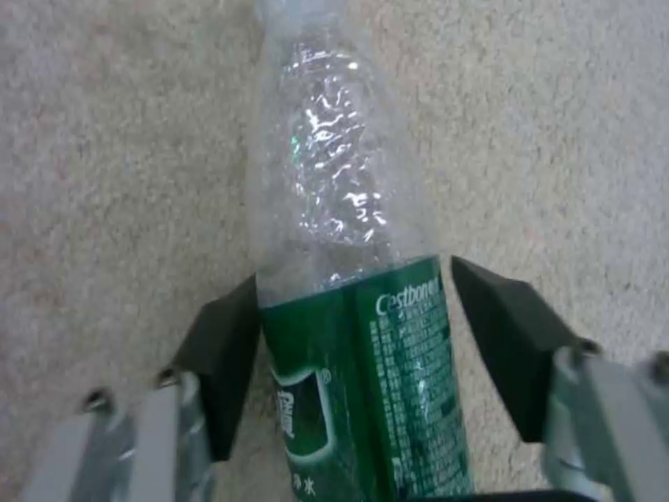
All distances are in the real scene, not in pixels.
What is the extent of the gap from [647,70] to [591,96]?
2.10 inches

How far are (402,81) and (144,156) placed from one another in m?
0.110

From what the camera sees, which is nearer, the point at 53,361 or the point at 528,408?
the point at 528,408

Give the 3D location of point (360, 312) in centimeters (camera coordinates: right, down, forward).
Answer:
(0.8, 1.4, 10.0)

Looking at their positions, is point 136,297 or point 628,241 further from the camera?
point 628,241

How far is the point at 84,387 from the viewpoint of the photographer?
0.376 feet

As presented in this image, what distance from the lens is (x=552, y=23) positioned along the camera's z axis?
0.190 m

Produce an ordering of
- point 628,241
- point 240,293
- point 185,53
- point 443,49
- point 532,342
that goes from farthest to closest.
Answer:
point 628,241 > point 443,49 > point 185,53 > point 240,293 > point 532,342

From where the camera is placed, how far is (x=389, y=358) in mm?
98

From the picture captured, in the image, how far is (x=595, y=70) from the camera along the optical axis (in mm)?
199

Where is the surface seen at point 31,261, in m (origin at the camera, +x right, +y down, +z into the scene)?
(-0.099, 0.003, 0.110)

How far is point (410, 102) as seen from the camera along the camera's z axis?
158 mm

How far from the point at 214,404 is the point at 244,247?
0.194 feet

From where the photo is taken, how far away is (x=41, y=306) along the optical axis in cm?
11.1

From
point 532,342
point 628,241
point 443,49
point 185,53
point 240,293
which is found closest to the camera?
point 532,342

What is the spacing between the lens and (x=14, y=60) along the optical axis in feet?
0.364

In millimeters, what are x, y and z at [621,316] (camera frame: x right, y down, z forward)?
(169, 30, 198)

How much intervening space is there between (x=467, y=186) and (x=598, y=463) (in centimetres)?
11.6

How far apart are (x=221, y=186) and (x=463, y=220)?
11.1 cm

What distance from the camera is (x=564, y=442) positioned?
7.6 cm

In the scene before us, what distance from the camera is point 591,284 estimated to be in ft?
0.627

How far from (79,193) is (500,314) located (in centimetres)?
13.8

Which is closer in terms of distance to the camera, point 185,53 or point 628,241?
point 185,53
